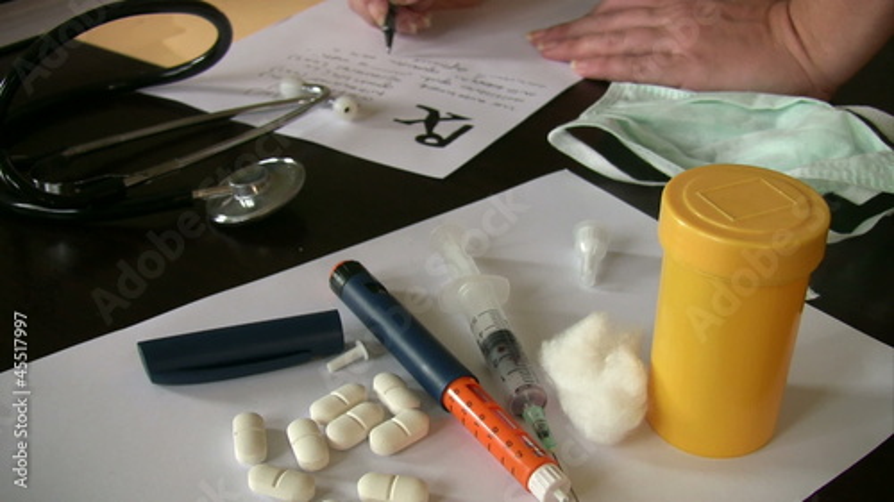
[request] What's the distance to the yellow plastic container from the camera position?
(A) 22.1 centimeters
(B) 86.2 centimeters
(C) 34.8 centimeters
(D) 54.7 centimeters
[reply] C
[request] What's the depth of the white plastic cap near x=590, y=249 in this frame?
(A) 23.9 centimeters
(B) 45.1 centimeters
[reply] B
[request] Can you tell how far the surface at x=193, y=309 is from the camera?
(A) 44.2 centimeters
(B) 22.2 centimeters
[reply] A
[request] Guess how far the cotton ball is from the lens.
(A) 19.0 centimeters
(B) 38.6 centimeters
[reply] B
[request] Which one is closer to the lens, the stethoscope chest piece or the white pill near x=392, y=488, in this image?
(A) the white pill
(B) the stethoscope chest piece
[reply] A
